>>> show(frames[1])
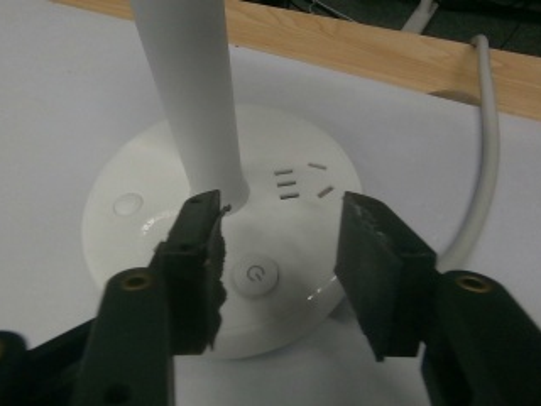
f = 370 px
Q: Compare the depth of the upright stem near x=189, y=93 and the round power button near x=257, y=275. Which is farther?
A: round power button
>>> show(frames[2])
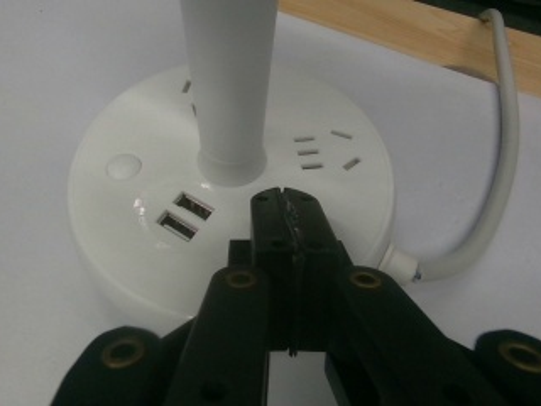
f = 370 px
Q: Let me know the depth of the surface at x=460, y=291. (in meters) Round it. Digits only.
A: 0.14
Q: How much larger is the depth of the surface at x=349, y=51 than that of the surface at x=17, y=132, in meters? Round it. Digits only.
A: 0.05
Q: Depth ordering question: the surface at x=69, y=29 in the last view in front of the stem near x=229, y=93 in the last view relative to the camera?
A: No
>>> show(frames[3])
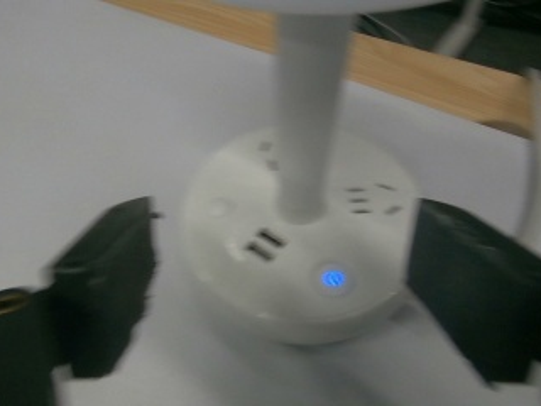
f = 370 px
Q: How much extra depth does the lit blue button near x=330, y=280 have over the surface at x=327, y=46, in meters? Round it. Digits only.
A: 0.05
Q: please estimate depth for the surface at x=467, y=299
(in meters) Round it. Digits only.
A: 0.08
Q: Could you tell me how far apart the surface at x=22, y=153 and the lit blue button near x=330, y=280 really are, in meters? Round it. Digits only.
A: 0.23
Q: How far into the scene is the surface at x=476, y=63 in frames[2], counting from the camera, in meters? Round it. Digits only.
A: 0.25
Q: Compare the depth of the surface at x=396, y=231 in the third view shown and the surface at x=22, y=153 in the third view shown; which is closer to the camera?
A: surface at x=396, y=231 in the third view shown
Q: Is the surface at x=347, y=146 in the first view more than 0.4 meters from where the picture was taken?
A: No
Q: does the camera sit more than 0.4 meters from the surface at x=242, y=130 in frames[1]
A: No
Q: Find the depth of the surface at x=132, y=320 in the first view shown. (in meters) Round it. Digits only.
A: 0.06
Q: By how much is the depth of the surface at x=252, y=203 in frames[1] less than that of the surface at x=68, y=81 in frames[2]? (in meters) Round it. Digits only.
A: 0.04
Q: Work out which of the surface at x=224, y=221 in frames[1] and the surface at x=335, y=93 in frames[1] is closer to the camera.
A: surface at x=224, y=221 in frames[1]
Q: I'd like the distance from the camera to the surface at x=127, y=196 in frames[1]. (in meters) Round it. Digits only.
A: 0.15
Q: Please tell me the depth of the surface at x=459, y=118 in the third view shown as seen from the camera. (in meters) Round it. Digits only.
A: 0.25
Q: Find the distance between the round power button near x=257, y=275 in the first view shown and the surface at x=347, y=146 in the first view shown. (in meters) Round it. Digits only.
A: 0.11
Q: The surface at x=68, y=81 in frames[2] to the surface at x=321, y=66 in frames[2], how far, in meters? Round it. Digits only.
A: 0.14
